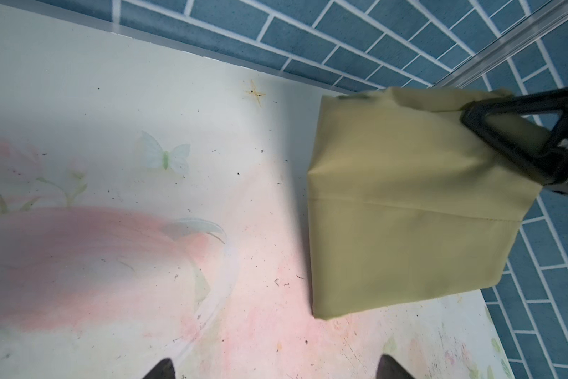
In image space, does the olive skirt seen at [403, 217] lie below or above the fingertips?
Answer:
above
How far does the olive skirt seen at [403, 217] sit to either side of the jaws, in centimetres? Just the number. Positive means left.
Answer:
-12.0
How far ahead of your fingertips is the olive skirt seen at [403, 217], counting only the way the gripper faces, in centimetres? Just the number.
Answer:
13.7
